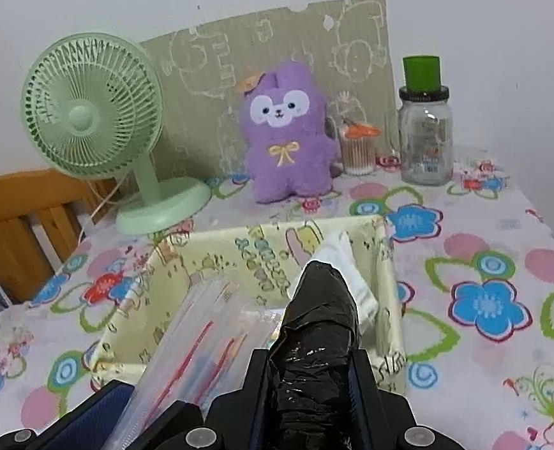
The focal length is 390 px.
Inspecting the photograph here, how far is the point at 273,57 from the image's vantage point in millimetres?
614

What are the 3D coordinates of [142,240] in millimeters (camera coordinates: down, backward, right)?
(20, -574, -204)

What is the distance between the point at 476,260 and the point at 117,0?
0.692 metres

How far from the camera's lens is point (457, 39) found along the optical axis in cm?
55.1

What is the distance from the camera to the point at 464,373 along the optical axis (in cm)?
26.4

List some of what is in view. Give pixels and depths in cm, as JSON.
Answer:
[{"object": "flower-patterned tablecloth", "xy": [489, 304], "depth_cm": 32.0}]

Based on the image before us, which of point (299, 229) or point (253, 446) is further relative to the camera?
point (299, 229)

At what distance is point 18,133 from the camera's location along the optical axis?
2.344 feet

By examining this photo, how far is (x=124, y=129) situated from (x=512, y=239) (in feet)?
1.629

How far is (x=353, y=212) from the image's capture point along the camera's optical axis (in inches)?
20.26

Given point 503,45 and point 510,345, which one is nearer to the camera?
point 510,345

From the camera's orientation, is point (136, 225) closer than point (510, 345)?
No

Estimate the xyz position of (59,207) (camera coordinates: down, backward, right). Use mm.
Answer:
(-48, -774, -481)

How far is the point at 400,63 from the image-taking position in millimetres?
589

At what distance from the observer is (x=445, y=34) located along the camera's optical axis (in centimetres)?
55.2

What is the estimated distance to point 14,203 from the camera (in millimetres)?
781

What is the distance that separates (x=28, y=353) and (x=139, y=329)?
0.795ft

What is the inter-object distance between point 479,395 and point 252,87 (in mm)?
529
